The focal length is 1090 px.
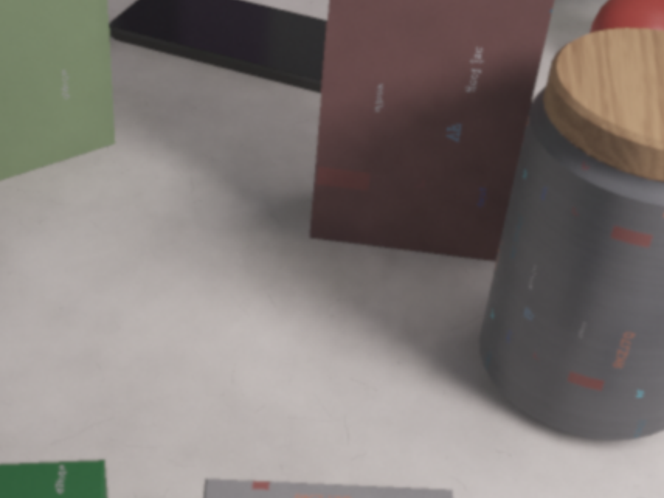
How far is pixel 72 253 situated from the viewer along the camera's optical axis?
1.588 ft

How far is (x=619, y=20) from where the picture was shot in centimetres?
61.0

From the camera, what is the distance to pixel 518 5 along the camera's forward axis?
0.42 metres

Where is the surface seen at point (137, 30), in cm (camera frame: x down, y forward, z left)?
(-12.7, 63.3, 11.3)

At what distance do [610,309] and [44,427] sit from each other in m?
0.21

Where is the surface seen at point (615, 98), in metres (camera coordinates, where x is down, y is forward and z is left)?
(-0.049, 0.357, -0.093)

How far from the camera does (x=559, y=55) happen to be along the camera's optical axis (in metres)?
0.38

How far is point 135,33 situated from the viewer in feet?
2.07

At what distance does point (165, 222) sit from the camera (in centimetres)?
50.7

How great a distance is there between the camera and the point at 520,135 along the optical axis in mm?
460

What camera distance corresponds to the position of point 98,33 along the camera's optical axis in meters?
0.51

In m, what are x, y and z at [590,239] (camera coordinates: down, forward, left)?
(-0.003, 0.364, -0.086)

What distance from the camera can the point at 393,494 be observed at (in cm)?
35.8
